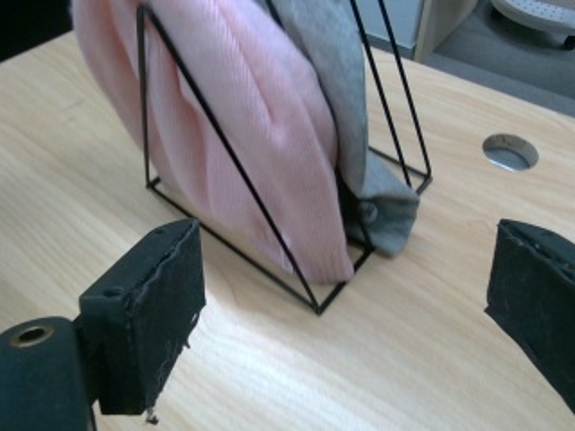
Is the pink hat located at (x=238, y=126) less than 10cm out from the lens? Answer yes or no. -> no
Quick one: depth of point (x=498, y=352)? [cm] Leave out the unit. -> 24.1
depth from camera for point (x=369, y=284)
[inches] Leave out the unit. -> 10.9
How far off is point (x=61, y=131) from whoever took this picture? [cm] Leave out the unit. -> 40.6
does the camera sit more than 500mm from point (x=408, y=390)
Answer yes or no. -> no
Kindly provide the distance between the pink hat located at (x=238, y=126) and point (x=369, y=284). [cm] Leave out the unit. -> 15.2
